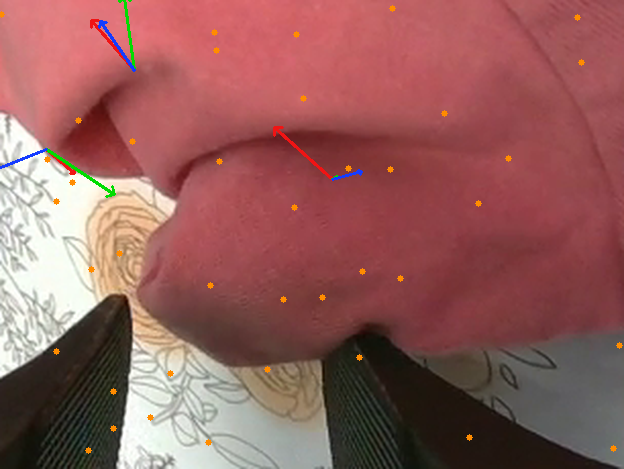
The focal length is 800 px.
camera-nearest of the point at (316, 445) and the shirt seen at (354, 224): The shirt seen at (354, 224)
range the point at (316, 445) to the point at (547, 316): 7 cm
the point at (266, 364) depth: 14 cm
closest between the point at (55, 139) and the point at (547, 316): The point at (547, 316)
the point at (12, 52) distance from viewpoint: 15 cm
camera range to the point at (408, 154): 12 cm
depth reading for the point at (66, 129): 14 cm
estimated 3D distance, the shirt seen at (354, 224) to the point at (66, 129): 6 cm
